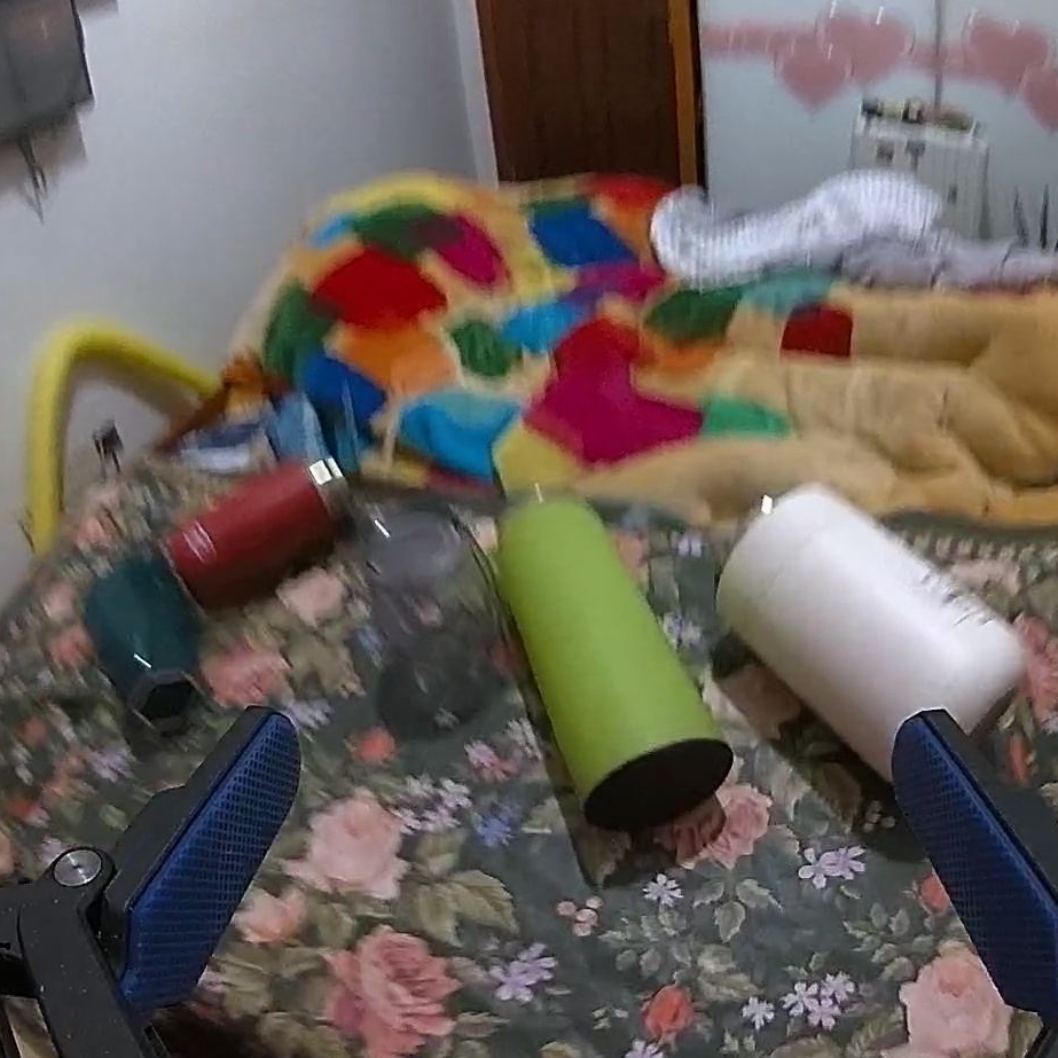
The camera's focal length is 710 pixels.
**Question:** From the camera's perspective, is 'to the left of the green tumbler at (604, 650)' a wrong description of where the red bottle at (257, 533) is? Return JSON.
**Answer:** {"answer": "no"}

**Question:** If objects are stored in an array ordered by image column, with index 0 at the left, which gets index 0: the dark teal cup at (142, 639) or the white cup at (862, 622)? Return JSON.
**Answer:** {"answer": "the dark teal cup"}

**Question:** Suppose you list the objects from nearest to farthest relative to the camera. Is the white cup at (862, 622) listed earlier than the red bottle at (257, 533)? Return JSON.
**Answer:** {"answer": "yes"}

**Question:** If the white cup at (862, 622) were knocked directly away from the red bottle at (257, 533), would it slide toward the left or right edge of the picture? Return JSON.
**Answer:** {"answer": "right"}

